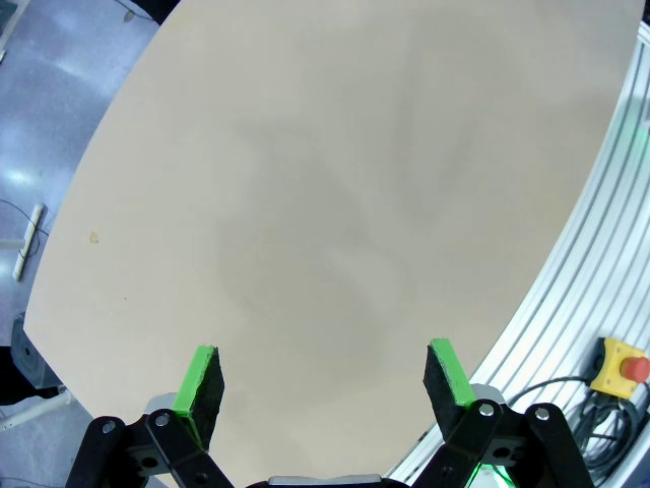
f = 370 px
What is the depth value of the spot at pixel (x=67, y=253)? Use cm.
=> 47.0 cm
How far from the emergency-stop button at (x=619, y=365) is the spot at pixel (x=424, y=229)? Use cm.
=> 37.5 cm
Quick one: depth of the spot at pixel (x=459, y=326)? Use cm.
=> 36.7 cm
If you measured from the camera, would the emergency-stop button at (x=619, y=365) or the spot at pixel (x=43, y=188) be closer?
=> the emergency-stop button at (x=619, y=365)
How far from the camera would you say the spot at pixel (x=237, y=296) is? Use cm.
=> 41.3 cm
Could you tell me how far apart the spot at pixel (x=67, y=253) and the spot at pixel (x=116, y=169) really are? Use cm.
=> 15.8 cm
